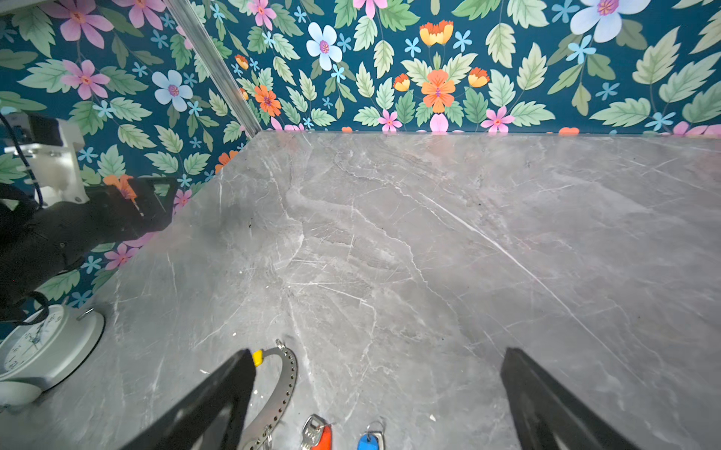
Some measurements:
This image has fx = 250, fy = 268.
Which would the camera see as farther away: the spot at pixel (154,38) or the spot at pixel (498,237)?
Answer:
spot at pixel (154,38)
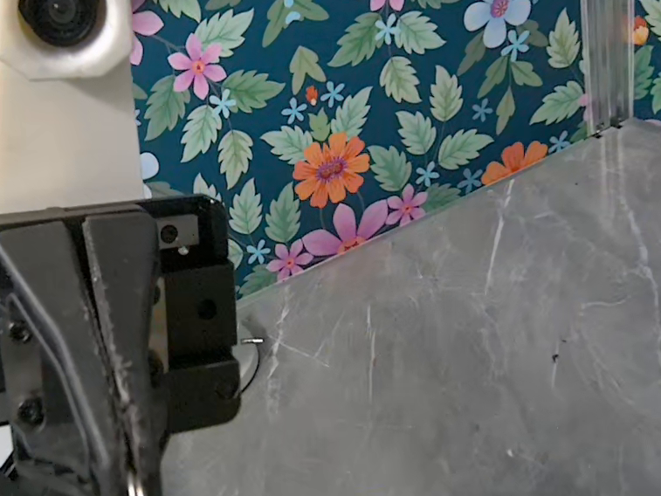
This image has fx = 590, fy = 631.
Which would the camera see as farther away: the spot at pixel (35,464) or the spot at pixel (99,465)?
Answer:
spot at pixel (35,464)
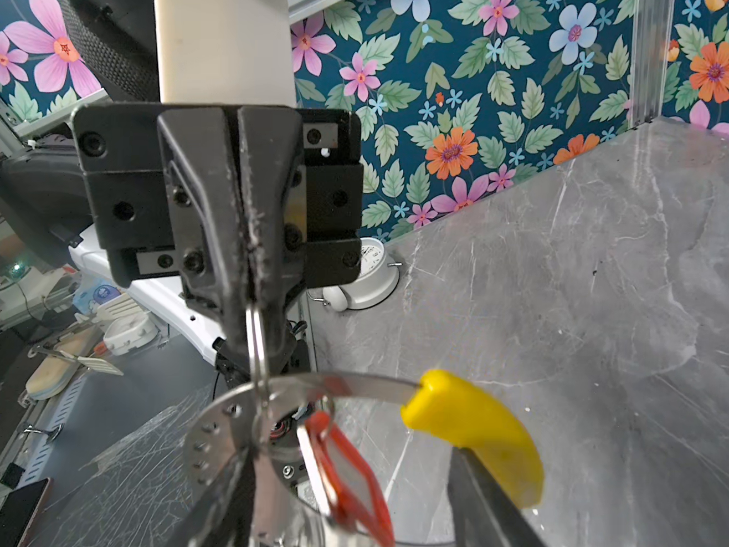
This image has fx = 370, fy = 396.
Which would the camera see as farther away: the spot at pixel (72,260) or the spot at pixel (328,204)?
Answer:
spot at pixel (72,260)
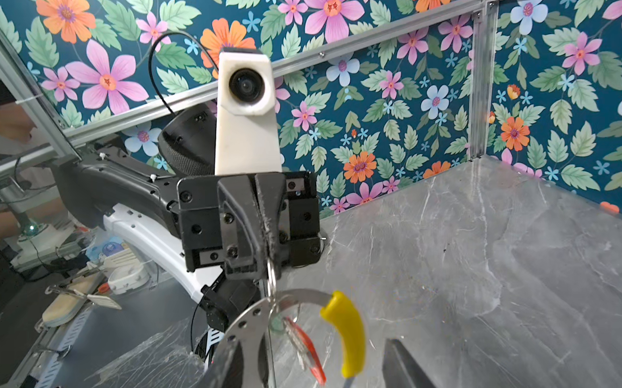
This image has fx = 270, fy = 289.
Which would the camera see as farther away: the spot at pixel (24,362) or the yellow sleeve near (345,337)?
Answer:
spot at pixel (24,362)
